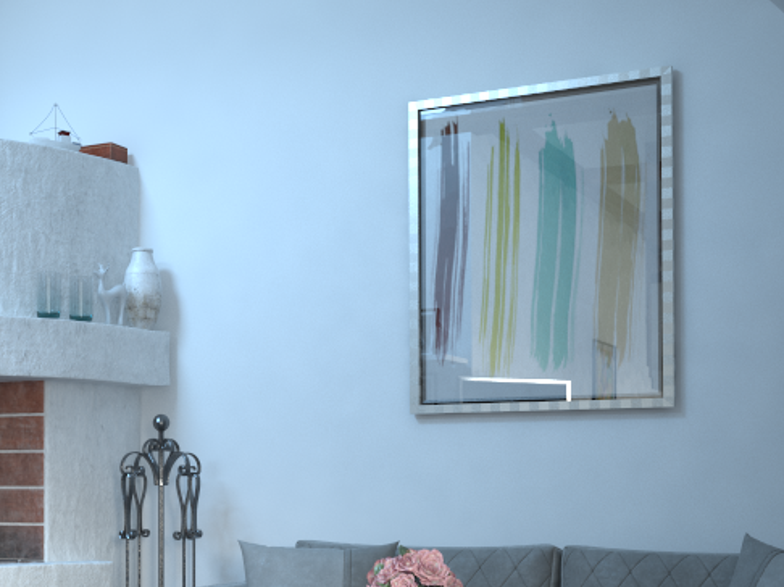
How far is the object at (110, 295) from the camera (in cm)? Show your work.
Endpoints: (105, 267), (106, 323)
True size ≈ 22.9 cm
Size in the image = √((106 − 105)² + (323 − 267)²) = 56 px
Focal length ≈ 1430 px
Depth = focal length × true size ÷ size in the image = 1430 × 22.9 ÷ 56 = 584.8 cm
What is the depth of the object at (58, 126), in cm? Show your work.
Endpoints: (41, 117), (80, 149)
True size ≈ 20.7 cm
Size in the image = √((80 − 41)² + (149 − 117)²) = 50 px
Depth = focal length × true size ÷ size in the image = 1430 × 20.7 ÷ 50 = 592.0 cm
